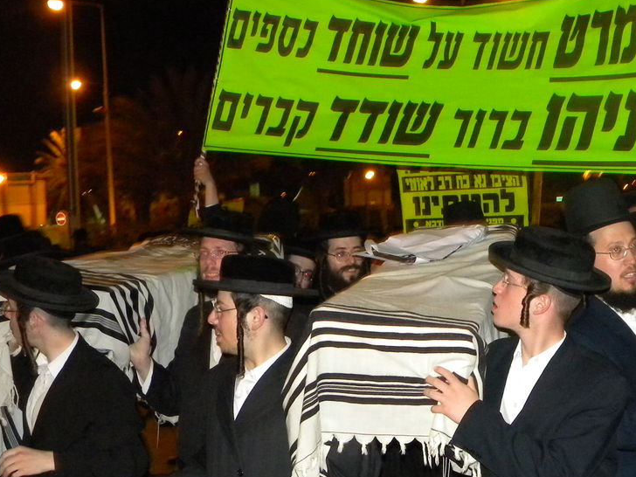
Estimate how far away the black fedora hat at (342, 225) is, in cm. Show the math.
Opposite edges: (316, 232), (367, 228)
Physical span ≈ 20.5 cm
Span in pixels = √((367 - 316)² + (232 - 228)²) = 51 px
Focal length ≈ 990 px
Distance = focal length · physical span / span in pixels = 990 · 20.5 / 51 = 397.9 cm
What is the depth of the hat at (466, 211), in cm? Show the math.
Opposite edges: (442, 214), (483, 211)
Physical span ≈ 20.5 cm
Span in pixels = √((483 - 442)² + (214 - 211)²) = 41 px
Distance = focal length · physical span / span in pixels = 990 · 20.5 / 41 = 495.0 cm
